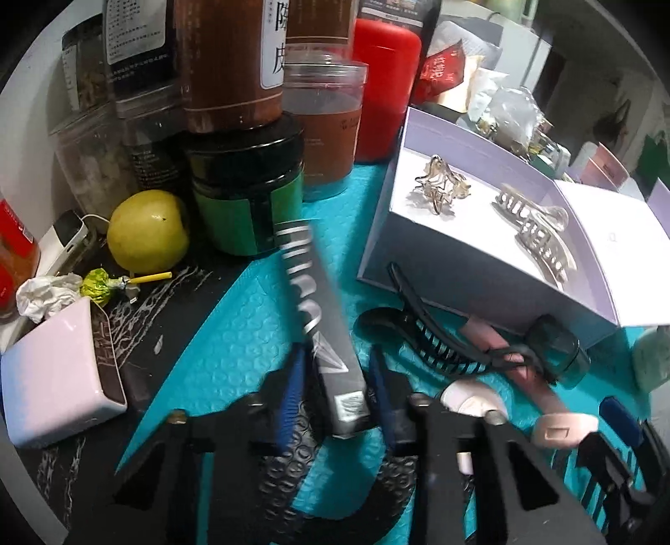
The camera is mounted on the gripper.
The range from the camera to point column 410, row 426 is 2.7 inches.
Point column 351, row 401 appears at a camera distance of 3.6 inches.
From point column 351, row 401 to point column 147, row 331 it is 4.9 inches.
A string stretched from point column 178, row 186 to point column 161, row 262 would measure 2.1 inches.
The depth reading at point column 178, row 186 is 5.5 inches.
